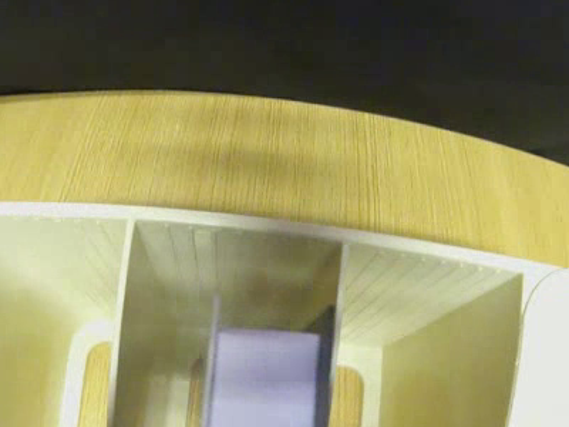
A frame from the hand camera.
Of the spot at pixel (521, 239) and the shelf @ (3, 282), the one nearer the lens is the shelf @ (3, 282).
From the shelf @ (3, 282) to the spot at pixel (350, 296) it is 180 mm.
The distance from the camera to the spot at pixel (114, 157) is 399 mm.
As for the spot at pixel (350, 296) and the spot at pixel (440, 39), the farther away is the spot at pixel (440, 39).
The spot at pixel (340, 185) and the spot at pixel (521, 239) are 188 mm apart.
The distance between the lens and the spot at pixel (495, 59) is 284 mm.
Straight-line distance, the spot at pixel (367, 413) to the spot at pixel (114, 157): 328 mm.
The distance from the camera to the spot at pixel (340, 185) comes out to 410 mm.
